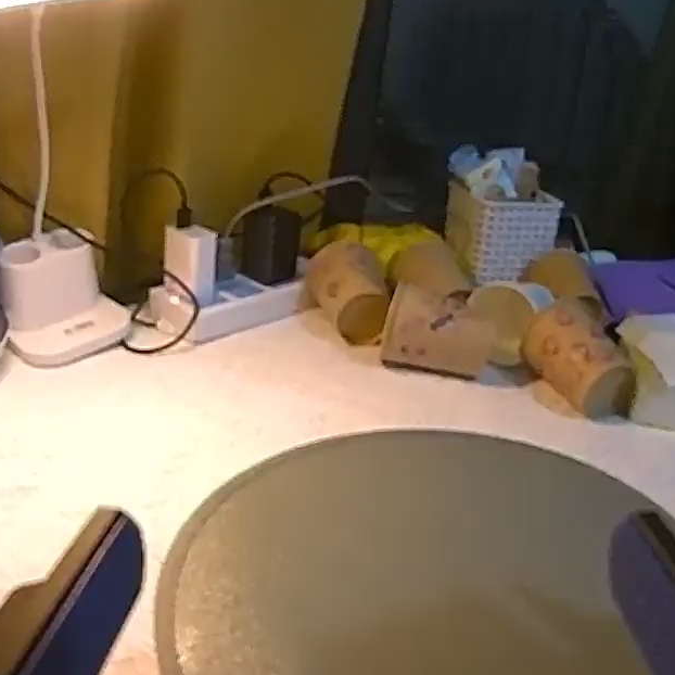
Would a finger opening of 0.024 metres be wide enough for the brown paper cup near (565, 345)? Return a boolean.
False
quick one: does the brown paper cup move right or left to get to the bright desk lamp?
Left
